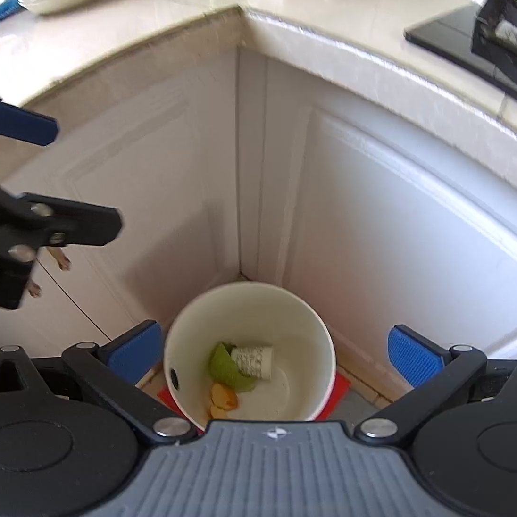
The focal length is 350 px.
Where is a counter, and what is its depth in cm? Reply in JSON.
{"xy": [175, 15], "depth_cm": 30.4}
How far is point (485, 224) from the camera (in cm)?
35.8
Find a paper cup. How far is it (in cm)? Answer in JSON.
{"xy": [255, 362], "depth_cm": 64.9}
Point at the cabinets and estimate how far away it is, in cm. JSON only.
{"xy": [406, 222], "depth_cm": 45.0}
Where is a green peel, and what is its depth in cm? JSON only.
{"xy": [227, 366], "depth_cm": 63.9}
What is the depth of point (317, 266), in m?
0.685
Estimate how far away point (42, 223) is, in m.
0.101
